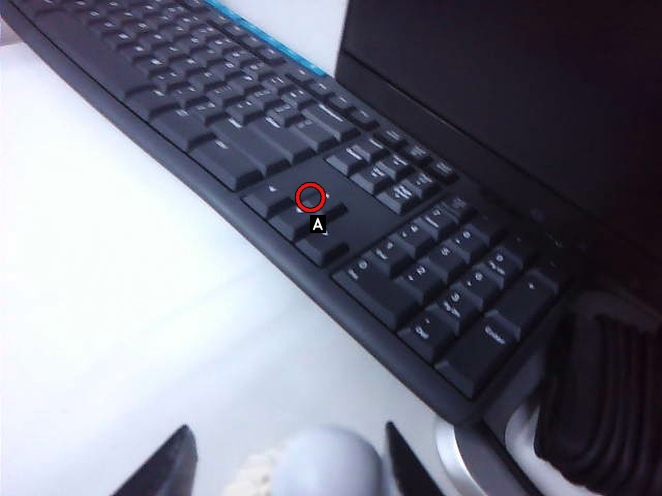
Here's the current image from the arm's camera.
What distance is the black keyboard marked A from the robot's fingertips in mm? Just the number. 155
